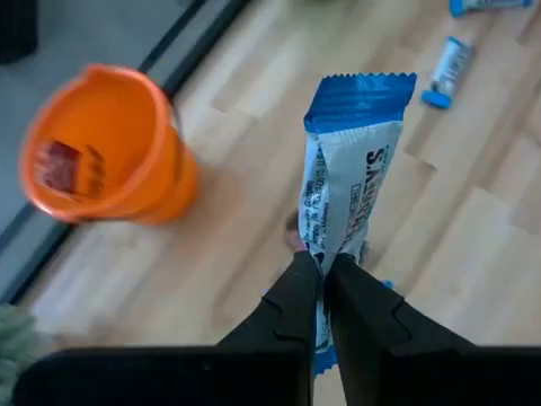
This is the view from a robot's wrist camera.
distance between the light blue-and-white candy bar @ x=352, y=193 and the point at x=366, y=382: 1.7 inches
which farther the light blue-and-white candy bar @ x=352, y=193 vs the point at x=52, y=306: The point at x=52, y=306
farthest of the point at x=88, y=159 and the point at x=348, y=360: The point at x=88, y=159
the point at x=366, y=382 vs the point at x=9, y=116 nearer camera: The point at x=366, y=382
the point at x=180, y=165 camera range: 15.8 inches
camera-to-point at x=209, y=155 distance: 19.2 inches
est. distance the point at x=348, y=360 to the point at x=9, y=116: 92.8 inches
